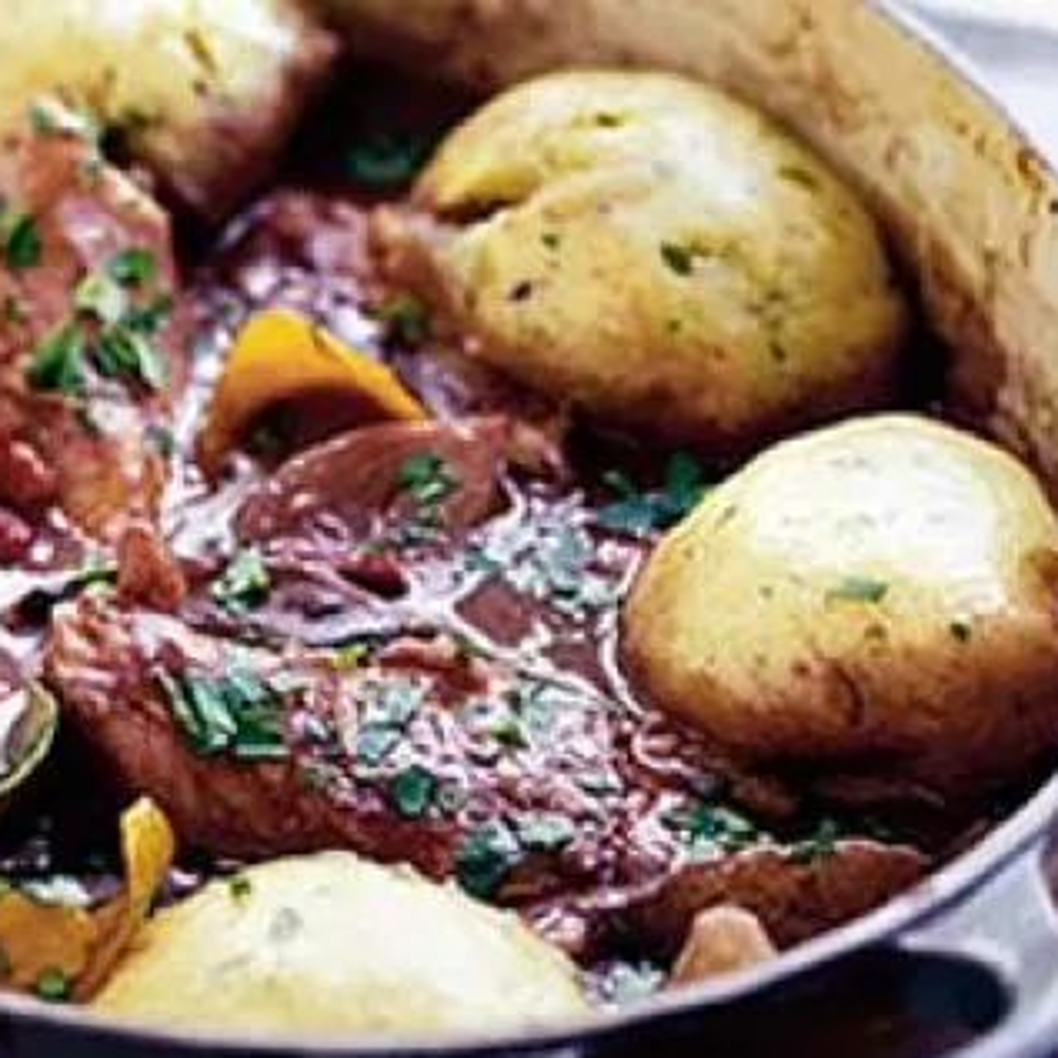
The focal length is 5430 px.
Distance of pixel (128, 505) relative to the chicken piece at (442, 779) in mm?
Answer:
79
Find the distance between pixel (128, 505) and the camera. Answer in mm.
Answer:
774
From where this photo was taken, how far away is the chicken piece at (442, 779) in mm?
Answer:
720
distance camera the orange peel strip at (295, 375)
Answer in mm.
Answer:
789
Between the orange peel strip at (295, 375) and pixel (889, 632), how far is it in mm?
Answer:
111
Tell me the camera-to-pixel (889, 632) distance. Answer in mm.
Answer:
720
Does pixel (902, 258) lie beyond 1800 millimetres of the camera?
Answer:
no
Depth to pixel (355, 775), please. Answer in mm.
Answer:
719
